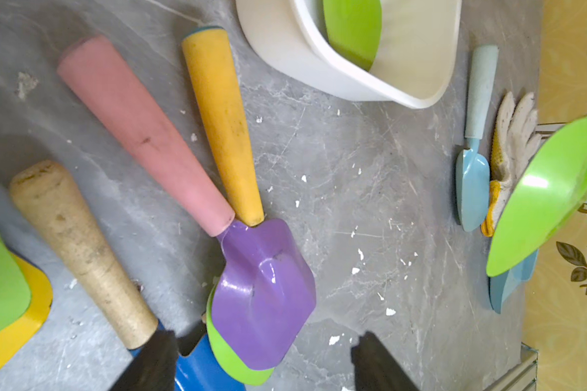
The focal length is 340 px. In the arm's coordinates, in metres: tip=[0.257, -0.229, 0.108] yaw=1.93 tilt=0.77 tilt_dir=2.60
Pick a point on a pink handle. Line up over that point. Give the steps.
Pink handle: pixel (96, 73)
Where the gripper would land: (138, 258)
Error right in the picture ≈ -0.025 m
Error up in the picture ≈ 0.084 m
Picture right, in the arm's axes = (cos(yaw), sin(yaw)) = (cos(1.93), sin(1.93)) = (-0.352, 0.936)
Picture up, in the arm's axes = (-sin(yaw), cos(yaw)) = (-0.936, -0.352)
Move = error right * picture right + error up * picture up = -0.025 * (-0.352, 0.936) + 0.084 * (-0.936, -0.352) = (-0.070, -0.053) m
Target = tip + move = (0.257, -0.229) + (-0.070, -0.053) = (0.187, -0.282) m
Length of the move = sqrt((-0.070)^2 + (-0.053)^2) = 0.088 m
Already lined up (within 0.02 m)? 0.088 >= 0.02, so no
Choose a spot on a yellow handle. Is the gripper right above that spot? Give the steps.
Yellow handle: pixel (206, 48)
Where the gripper would land: (138, 258)
Error right in the picture ≈ 0.027 m
Error up in the picture ≈ 0.103 m
Picture right, in the arm's axes = (cos(yaw), sin(yaw)) = (cos(1.93), sin(1.93)) = (-0.352, 0.936)
Picture up, in the arm's axes = (-sin(yaw), cos(yaw)) = (-0.936, -0.352)
Move = error right * picture right + error up * picture up = 0.027 * (-0.352, 0.936) + 0.103 * (-0.936, -0.352) = (-0.106, -0.011) m
Target = tip + move = (0.257, -0.229) + (-0.106, -0.011) = (0.151, -0.240) m
Length of the move = sqrt((-0.106)^2 + (-0.011)^2) = 0.107 m
Lined up (within 0.02 m)? 0.107 >= 0.02, so no
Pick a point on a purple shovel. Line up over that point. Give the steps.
Purple shovel: pixel (267, 285)
Where the gripper would land: (138, 258)
Error right in the picture ≈ 0.060 m
Error up in the picture ≈ -0.016 m
Picture right, in the arm's axes = (cos(yaw), sin(yaw)) = (cos(1.93), sin(1.93)) = (-0.352, 0.936)
Picture up, in the arm's axes = (-sin(yaw), cos(yaw)) = (-0.936, -0.352)
Move = error right * picture right + error up * picture up = 0.060 * (-0.352, 0.936) + (-0.016) * (-0.936, -0.352) = (-0.006, 0.062) m
Target = tip + move = (0.257, -0.229) + (-0.006, 0.062) = (0.251, -0.167) m
Length of the move = sqrt((-0.006)^2 + 0.062^2) = 0.062 m
Already lined up (within 0.02 m)? 0.062 >= 0.02, so no
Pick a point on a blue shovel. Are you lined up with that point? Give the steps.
Blue shovel: pixel (472, 163)
Where the gripper would land: (138, 258)
Error right in the picture ≈ 0.380 m
Error up in the picture ≈ 0.040 m
Picture right, in the arm's axes = (cos(yaw), sin(yaw)) = (cos(1.93), sin(1.93)) = (-0.352, 0.936)
Picture up, in the arm's axes = (-sin(yaw), cos(yaw)) = (-0.936, -0.352)
Move = error right * picture right + error up * picture up = 0.380 * (-0.352, 0.936) + 0.040 * (-0.936, -0.352) = (-0.171, 0.342) m
Target = tip + move = (0.257, -0.229) + (-0.171, 0.342) = (0.086, 0.113) m
Length of the move = sqrt((-0.171)^2 + 0.342^2) = 0.382 m
Lined up (within 0.02 m)? 0.382 >= 0.02, so no
